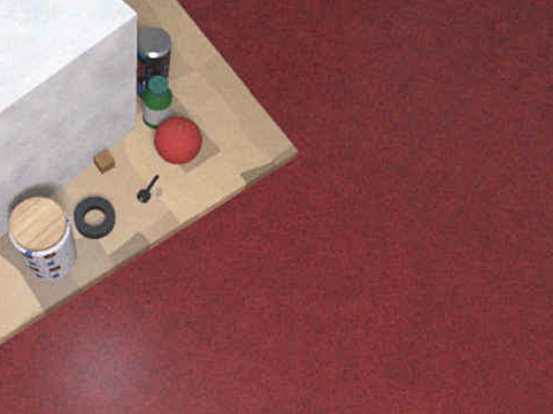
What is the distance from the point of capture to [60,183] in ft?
3.072

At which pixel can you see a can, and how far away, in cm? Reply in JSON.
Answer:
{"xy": [152, 56], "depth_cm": 91.7}

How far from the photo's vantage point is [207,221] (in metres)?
1.884

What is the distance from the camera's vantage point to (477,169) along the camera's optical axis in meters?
2.141

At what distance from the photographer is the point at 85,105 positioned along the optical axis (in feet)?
2.686

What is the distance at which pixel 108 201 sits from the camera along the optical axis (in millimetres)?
940

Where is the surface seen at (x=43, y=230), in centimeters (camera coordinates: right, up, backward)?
(-28.9, -2.9, -77.8)

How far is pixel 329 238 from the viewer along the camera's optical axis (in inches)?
76.57

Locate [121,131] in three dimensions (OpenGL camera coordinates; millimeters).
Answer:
(-239, 116, -976)

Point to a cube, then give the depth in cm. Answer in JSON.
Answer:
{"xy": [104, 161], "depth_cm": 95.6}

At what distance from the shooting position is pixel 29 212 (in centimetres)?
78.2

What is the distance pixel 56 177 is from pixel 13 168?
125 millimetres

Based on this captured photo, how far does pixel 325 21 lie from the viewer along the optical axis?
224.2 centimetres
